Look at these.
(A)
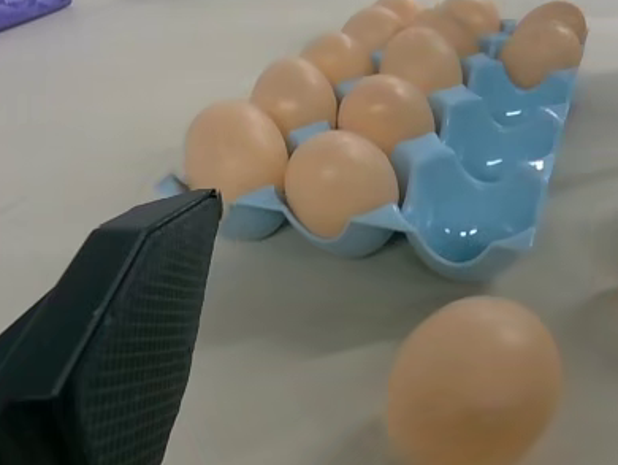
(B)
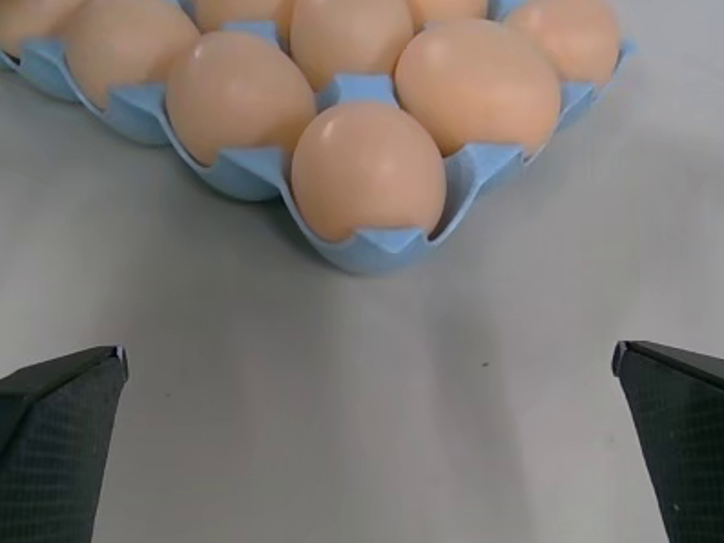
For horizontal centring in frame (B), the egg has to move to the left.
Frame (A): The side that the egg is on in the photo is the right.
